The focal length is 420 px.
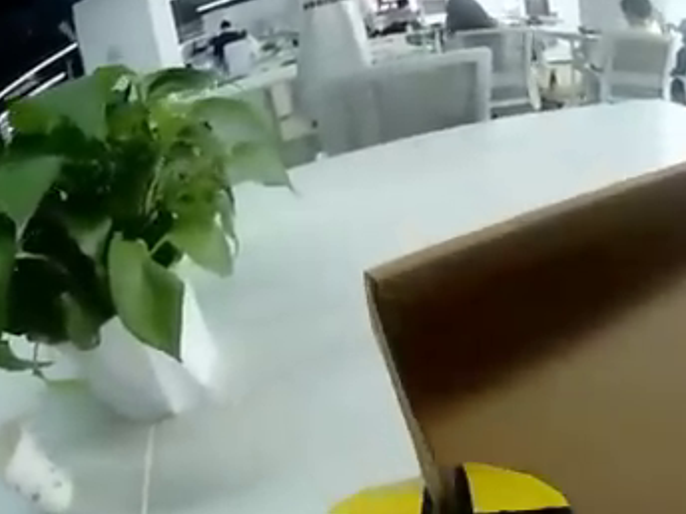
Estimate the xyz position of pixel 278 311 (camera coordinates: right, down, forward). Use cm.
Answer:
(-7.2, 5.9, 46.0)

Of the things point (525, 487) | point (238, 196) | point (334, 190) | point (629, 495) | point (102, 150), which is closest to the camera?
point (525, 487)

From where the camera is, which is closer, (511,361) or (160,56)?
(511,361)

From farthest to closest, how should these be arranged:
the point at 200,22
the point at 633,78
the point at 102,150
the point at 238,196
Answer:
the point at 200,22 > the point at 633,78 > the point at 238,196 > the point at 102,150

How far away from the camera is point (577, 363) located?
0.438 ft

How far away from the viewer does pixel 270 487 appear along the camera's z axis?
281 mm

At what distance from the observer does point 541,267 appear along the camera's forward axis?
13.4 centimetres

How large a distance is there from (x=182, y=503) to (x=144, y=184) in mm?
245

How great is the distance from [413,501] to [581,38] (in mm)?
3854

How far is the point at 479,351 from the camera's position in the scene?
142 millimetres

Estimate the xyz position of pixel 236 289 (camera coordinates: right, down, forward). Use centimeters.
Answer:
(-13.6, 3.9, 52.3)

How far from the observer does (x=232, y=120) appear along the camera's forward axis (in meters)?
0.367

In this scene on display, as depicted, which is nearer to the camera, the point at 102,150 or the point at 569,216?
the point at 569,216

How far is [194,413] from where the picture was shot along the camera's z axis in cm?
36.3

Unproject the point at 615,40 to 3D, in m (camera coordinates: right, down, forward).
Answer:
(1.556, -1.381, 1.938)

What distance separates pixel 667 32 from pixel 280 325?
2.797 m

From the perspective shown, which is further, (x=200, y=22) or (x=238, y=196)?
(x=200, y=22)

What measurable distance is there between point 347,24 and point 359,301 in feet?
7.456

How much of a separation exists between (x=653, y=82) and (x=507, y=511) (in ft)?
9.329

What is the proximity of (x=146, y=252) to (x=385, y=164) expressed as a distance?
58.1 centimetres

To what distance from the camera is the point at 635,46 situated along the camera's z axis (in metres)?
1.878

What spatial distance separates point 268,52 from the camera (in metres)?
4.888

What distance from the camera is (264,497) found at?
27.4 centimetres
